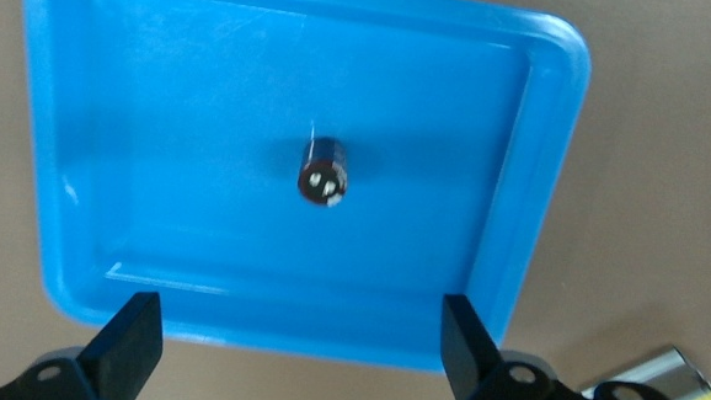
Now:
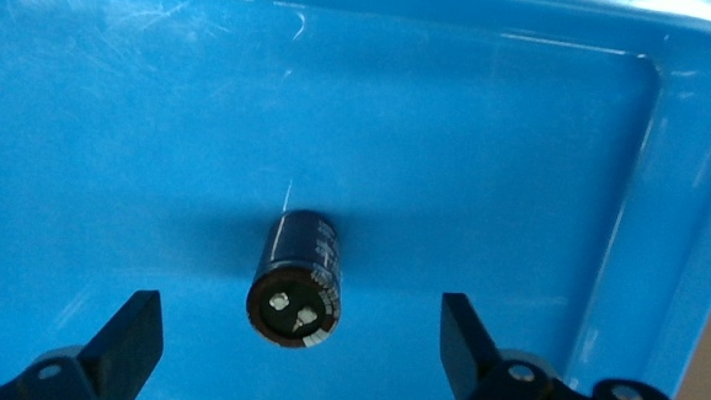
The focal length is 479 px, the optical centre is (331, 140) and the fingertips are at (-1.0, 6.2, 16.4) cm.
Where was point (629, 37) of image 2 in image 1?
[509, 39]
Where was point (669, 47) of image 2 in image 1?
[534, 46]
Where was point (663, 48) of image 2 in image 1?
[531, 46]
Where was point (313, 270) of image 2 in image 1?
[333, 161]
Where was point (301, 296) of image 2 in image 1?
[326, 176]
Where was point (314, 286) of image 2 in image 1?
[333, 171]
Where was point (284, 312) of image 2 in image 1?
[317, 184]
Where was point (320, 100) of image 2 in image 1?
[335, 71]
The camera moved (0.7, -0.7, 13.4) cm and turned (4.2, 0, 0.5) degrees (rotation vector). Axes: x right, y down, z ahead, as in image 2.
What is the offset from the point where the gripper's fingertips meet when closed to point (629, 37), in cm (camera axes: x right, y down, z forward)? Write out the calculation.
Same point in image 1: (509, 39)
Lens distortion: small
Corrected for the turn = (509, 39) rotated by (-4.2, 0, -0.5) degrees = (506, 74)
Shift in x = 506 - 629 = -123 px
Pixels from centre = 506 - 331 = 175 px
Depth = (focal length * move right - pixels from centre * move ahead) / shift = (479 * 0.7 - 175 * 13.4) / (-123) = (335.3 - 2345) / (-123) = -2009.7 / (-123) = 16.3 cm
Right of the camera: about 10.3 cm
Down from the camera: about -3.6 cm
From the fingertips = (right, down, depth) - fingertips = (10.3, -3.6, 16.3) - (-1.0, 6.2, 16.4) = (11.3, -9.8, -0.1) cm
Between the fingers? no
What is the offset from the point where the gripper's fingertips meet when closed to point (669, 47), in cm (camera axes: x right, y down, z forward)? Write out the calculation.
Same point in image 1: (534, 46)
Lens distortion: small
Corrected for the turn = (534, 46) rotated by (-4.2, 0, -0.5) degrees = (531, 80)
Shift in x = 531 - 669 = -138 px
Pixels from centre = 531 - 331 = 200 px
Depth = (focal length * move right - pixels from centre * move ahead) / shift = (479 * 0.7 - 200 * 13.4) / (-138) = (335.3 - 2680) / (-138) = -2344.7 / (-138) = 17.0 cm
Right of the camera: about 12.2 cm
Down from the camera: about -3.4 cm
From the fingertips = (right, down, depth) - fingertips = (12.2, -3.4, 17.0) - (-1.0, 6.2, 16.4) = (13.2, -9.6, 0.6) cm
Between the fingers? no
